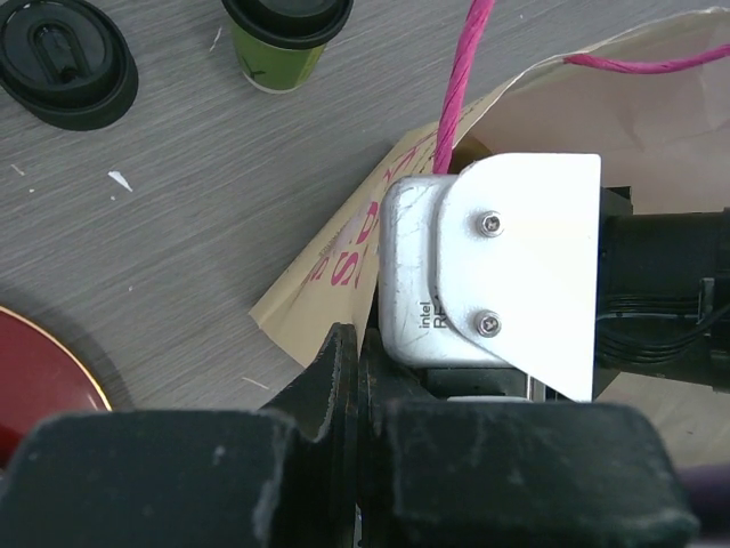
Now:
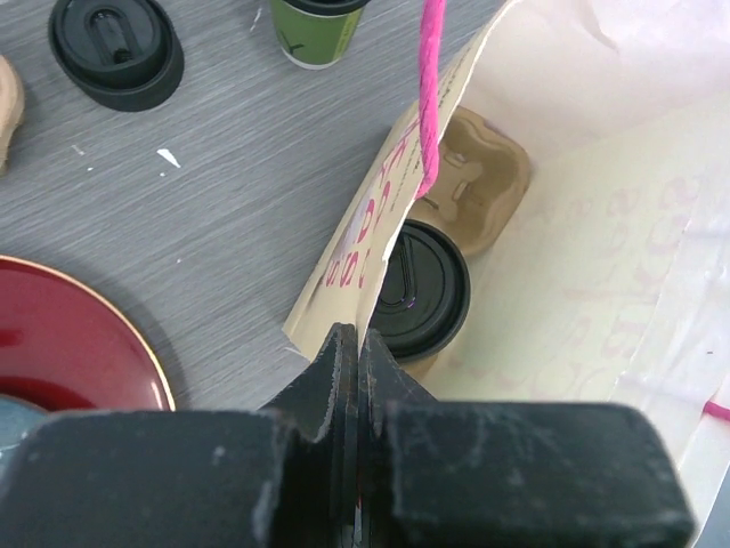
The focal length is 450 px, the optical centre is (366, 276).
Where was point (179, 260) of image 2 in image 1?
[131, 288]
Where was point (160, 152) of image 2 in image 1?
[111, 174]
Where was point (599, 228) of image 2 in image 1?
hidden
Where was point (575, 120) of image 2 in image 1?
hidden
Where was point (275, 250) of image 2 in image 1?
[233, 278]
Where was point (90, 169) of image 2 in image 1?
[32, 191]
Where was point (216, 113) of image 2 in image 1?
[172, 135]
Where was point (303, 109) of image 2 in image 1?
[264, 133]
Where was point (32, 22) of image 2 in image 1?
out of view
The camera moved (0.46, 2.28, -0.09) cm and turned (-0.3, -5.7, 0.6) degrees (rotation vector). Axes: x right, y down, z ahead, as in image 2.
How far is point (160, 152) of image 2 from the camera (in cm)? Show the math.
Match in image 1: (111, 174)
Lens distortion: small
Without the rotation = (111, 174) rotated by (0.3, 5.7, -0.6) degrees = (166, 179)
Parallax in y = 179 - 152 = 27 px
Pixels from centre = 179 - 276 = -97 px
Depth = (focal length * move down - pixels from centre * move ahead) / parallax = (450 * 2.28 - (-97) * (-0.09)) / 27 = (1026 - 8.73) / 27 = 1017.27 / 27 = 37.7 cm
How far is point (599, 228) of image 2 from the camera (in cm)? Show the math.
Match in image 1: hidden, so can't triangulate
Depth by eye: about 27.6 cm
